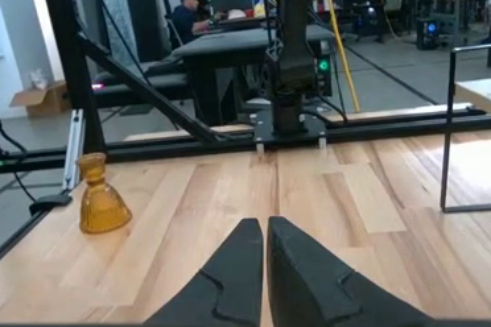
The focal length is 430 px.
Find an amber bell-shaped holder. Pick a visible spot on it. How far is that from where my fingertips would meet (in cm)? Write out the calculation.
Where the fingertips would meet: at (265, 234), depth ≈ 10.9 cm
Amber bell-shaped holder: at (104, 212), depth ≈ 54.4 cm
Ahead = object depth − fingertip depth = 54.4 − 10.9 = 43.5 cm
Right of the fingertips ≈ -16.2 cm
Down from the fingertips ≈ 4.6 cm
Straight-line distance = √(ahead² + right² + down²) = √(43.5² + (-16.2)² + 4.6²) = 46.6 cm
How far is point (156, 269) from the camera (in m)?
0.449
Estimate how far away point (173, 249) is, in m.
0.482
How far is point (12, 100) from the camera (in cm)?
527.1
